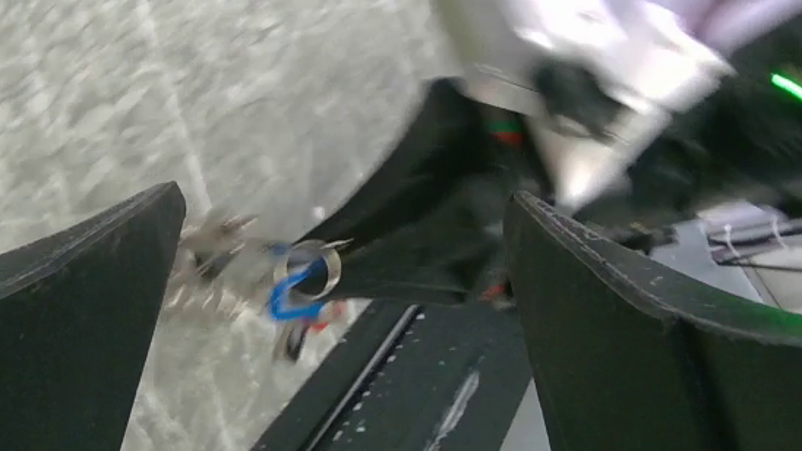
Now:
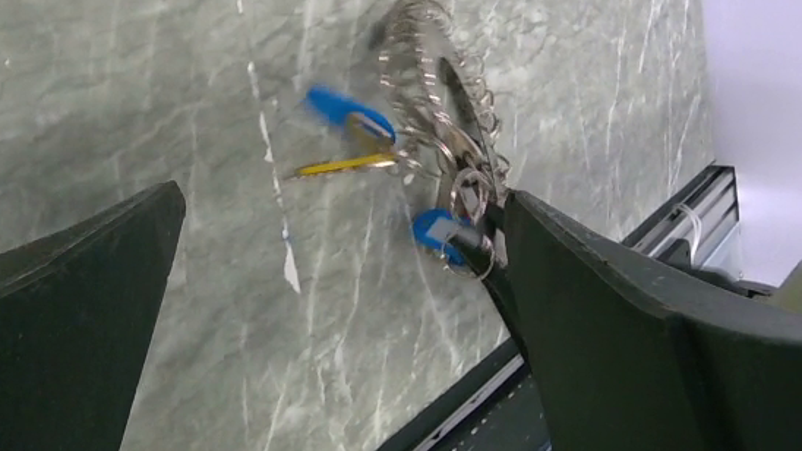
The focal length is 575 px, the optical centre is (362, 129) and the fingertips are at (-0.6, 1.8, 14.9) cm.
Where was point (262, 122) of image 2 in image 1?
out of view
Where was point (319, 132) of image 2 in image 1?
[42, 219]
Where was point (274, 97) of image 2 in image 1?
out of view
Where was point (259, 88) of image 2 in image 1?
out of view
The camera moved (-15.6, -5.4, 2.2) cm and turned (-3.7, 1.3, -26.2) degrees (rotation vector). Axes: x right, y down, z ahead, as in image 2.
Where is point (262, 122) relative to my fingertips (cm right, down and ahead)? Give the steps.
In image 1: out of view, so can't triangulate
Depth ~ 25.7 cm
Right of the camera = (x - centre x) * depth / focal length = (262 - 362) * 25.7 / 575 = -4.5 cm
Down from the camera = (y - centre y) * depth / focal length = (122 - 129) * 25.7 / 575 = -0.3 cm
Offset = (right, down, depth) - fingertips = (-4.5, -0.3, 25.7) - (-0.6, 1.8, 14.9) = (-3.9, -2.1, 10.8) cm
Between the fingers? no
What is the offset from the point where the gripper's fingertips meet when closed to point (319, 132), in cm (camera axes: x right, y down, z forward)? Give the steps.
In image 1: (42, 219)
Lens distortion: small
Without the rotation = (42, 219) rotated by (3.7, -1.3, 26.2) degrees = (26, 29)
Shift in x = 26 - 319 = -293 px
Pixels from centre = 26 - 362 = -336 px
Depth = (focal length * move right - pixels from centre * move ahead) / shift = (575 * (-15.6) - (-336) * 2.2) / (-293) = (-8970 - (-739.2)) / (-293) = -8230.8 / (-293) = 28.1 cm
Right of the camera = (x - centre x) * depth / focal length = (319 - 362) * 28.1 / 575 = -2.1 cm
Down from the camera = (y - centre y) * depth / focal length = (132 - 129) * 28.1 / 575 = 0.1 cm
Offset = (right, down, depth) - fingertips = (-2.1, 0.1, 28.1) - (-0.6, 1.8, 14.9) = (-1.5, -1.7, 13.2) cm
Between the fingers? no
